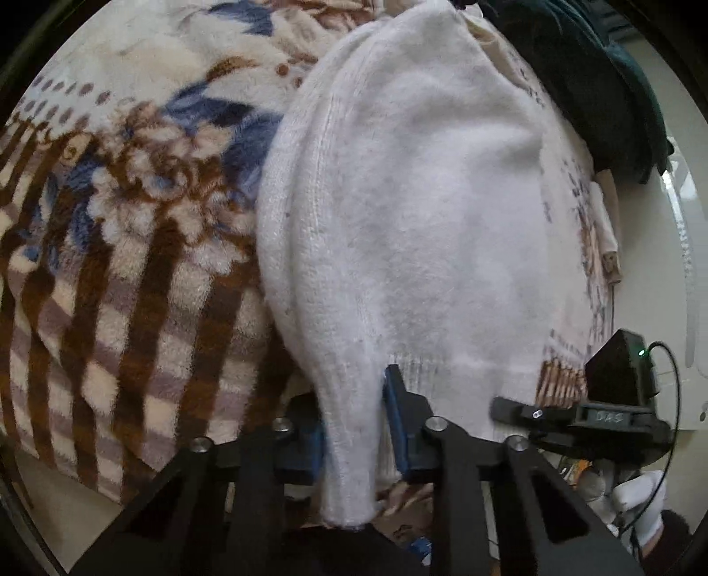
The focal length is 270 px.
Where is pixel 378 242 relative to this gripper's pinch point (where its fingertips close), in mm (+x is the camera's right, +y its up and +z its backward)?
(12, 63, -1)

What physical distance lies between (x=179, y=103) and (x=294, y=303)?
0.120 m

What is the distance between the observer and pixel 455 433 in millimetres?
75

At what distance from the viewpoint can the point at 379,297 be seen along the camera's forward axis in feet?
0.425

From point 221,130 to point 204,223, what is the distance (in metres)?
0.049

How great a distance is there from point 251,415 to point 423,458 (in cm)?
8.1

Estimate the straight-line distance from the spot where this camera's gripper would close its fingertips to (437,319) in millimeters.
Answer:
55

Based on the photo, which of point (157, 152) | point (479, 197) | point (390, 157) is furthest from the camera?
point (479, 197)

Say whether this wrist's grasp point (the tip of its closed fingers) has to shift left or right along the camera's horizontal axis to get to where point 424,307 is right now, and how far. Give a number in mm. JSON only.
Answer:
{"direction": "right", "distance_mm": 38}

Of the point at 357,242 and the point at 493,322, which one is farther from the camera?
the point at 493,322

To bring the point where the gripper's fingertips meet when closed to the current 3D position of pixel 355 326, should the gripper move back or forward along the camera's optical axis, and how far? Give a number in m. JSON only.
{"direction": "back", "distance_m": 0.026}

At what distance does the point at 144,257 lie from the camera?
0.293ft

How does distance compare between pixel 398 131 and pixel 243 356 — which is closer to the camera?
pixel 243 356

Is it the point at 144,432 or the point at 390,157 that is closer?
the point at 144,432

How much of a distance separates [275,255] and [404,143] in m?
0.108

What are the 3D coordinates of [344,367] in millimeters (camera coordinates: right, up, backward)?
(-3, -24, -97)

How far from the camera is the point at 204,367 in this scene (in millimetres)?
103

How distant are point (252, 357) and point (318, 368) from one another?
0.120 feet

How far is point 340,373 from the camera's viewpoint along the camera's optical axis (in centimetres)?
9.6

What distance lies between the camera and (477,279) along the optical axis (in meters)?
0.166

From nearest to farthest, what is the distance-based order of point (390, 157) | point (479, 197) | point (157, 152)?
point (157, 152) → point (390, 157) → point (479, 197)

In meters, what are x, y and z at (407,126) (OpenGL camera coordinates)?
(0.034, 0.109, -0.142)

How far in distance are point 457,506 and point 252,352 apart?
0.326 ft

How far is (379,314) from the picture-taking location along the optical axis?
12.8 cm

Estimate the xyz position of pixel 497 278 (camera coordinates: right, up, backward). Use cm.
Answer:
(10.4, 1.6, -17.6)

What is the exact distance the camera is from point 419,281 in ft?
0.459

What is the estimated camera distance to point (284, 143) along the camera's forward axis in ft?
0.334
